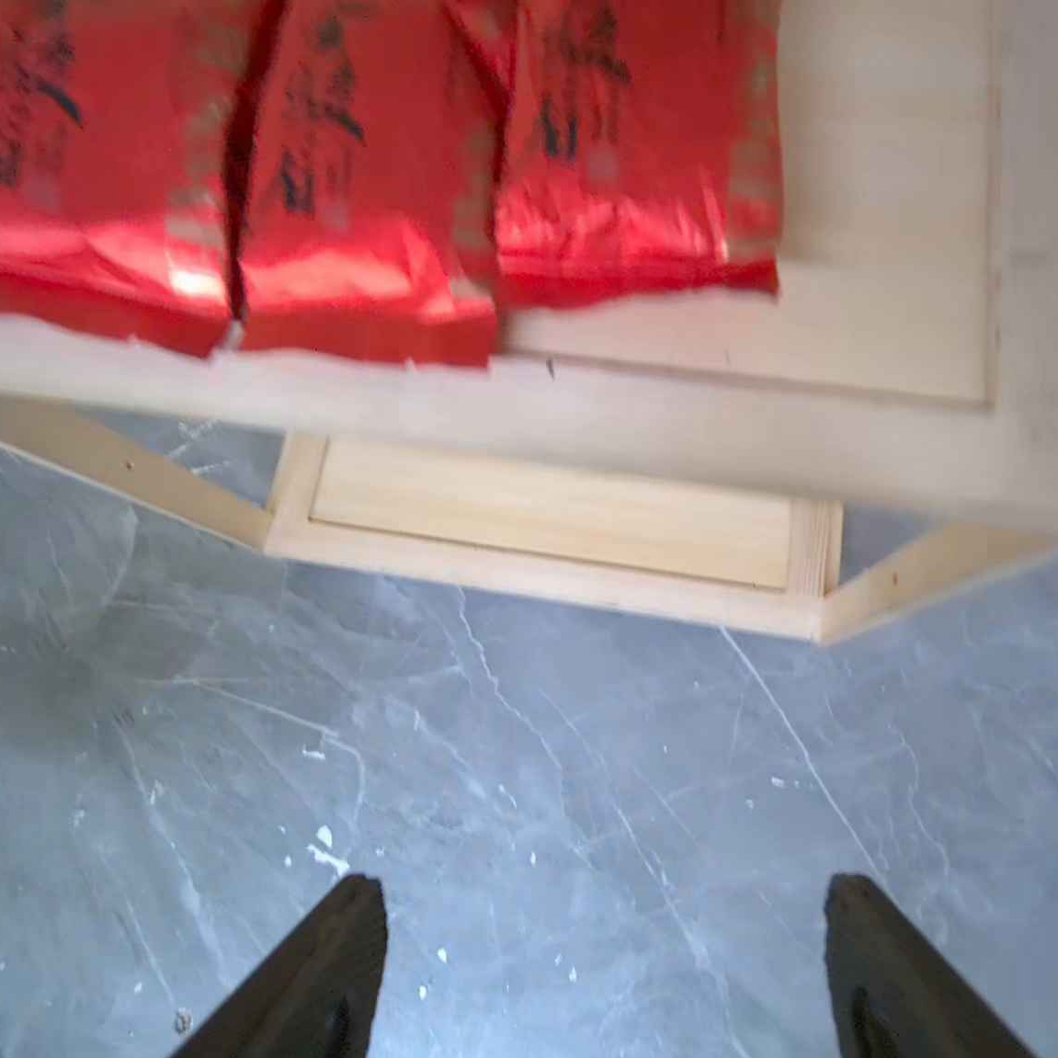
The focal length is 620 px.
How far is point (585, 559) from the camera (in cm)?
33.2
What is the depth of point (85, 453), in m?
0.22
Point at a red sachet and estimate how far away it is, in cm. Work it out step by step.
Location: (640, 200)
Endpoints: (506, 153), (780, 153)
Size in the image = 780 − 506 = 274 px
Real size ≈ 5.4 cm
Distance = focal length × real size ÷ size in the image = 620 × 5.4 ÷ 274 = 12.2 cm
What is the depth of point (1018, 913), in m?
0.30
